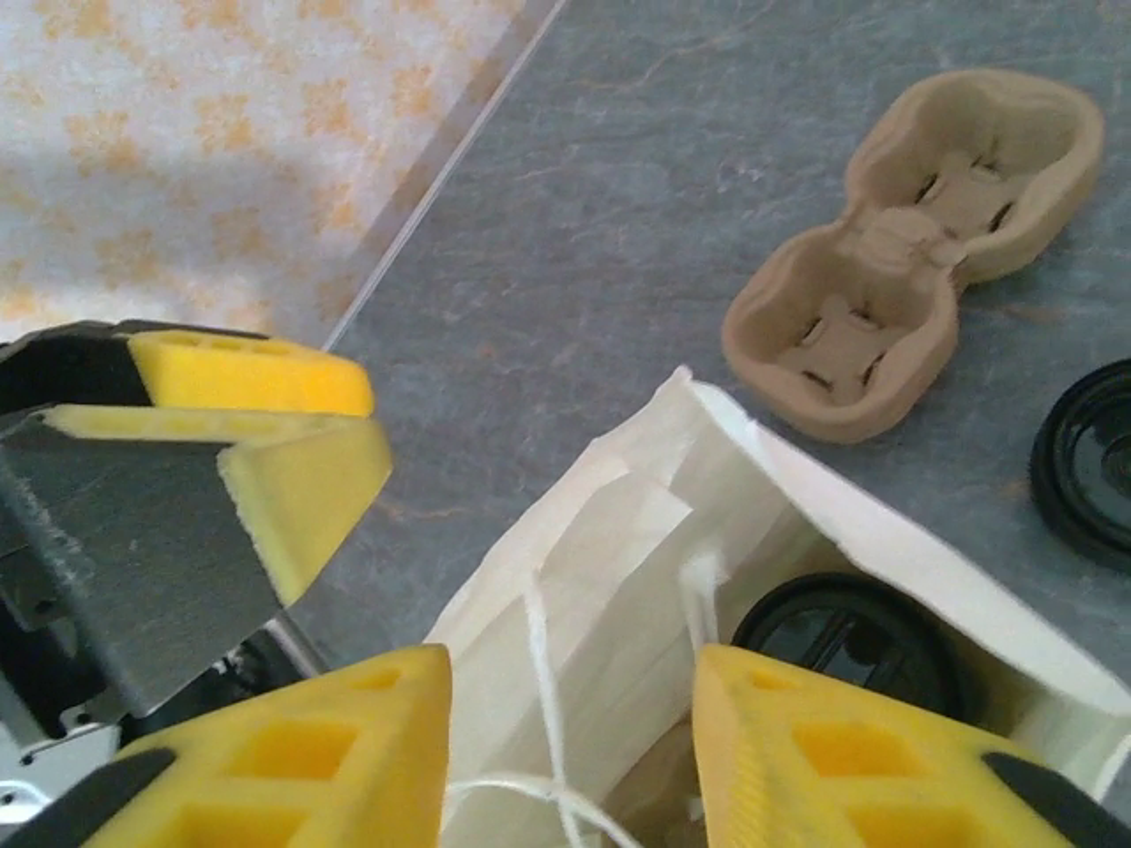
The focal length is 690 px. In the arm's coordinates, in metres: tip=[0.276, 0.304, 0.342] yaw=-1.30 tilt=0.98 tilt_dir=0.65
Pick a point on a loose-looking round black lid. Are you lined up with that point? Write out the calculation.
Loose-looking round black lid: at (1082, 449)
Where the gripper would land if lowered vertically: (873, 717)
Offset right in the image ≈ 0.112 m
Offset up in the image ≈ 0.107 m
Image right, in the arm's axes = (cos(yaw), sin(yaw)) = (cos(-1.30), sin(-1.30)) = (0.267, -0.964)
Image up, in the arm's axes = (-sin(yaw), cos(yaw)) = (0.964, 0.267)
Move = offset right * image right + offset up * image up = 0.112 * (0.267, -0.964) + 0.107 * (0.964, 0.267) = (0.133, -0.079) m
New position = tip + move = (0.276, 0.304) + (0.133, -0.079) = (0.409, 0.225) m
Distance to move = sqrt(0.133^2 + (-0.079)^2) = 0.155 m
Lined up (within 0.02 m)? 0.155 >= 0.02, so no
